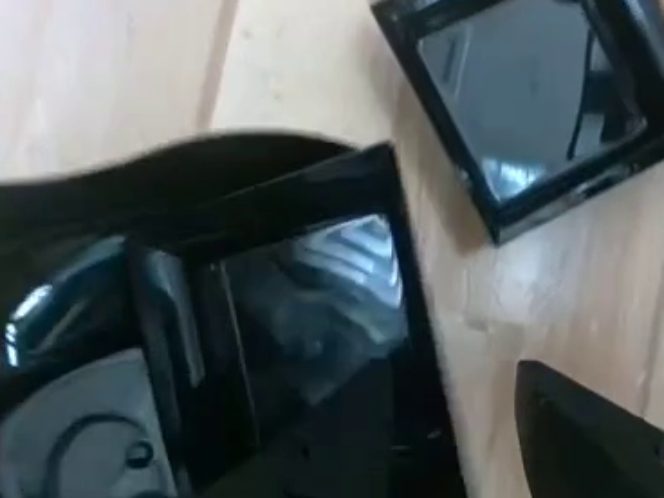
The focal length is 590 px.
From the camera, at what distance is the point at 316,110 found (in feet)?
0.483

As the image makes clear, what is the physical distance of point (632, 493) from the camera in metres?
0.058

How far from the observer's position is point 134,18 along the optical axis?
0.151 metres

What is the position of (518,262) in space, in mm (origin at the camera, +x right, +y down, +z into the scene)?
(47, 3, 143)

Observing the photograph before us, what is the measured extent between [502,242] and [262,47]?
7.6 centimetres

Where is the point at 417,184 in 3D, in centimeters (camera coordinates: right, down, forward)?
(2.2, -1.6, 14.5)

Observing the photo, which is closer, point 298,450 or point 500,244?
point 298,450

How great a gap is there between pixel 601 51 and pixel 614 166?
0.093 ft

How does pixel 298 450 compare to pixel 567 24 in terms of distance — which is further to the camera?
pixel 567 24

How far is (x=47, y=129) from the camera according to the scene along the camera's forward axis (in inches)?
5.87

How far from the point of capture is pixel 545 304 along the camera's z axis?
0.142m

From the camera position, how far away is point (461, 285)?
14.3cm

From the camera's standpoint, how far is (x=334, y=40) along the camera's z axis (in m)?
0.148

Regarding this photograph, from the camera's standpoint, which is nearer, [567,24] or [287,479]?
[287,479]

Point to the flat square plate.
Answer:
(545, 80)

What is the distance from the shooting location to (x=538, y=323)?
0.465 feet

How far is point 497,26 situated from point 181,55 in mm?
77

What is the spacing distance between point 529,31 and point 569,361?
0.082 meters
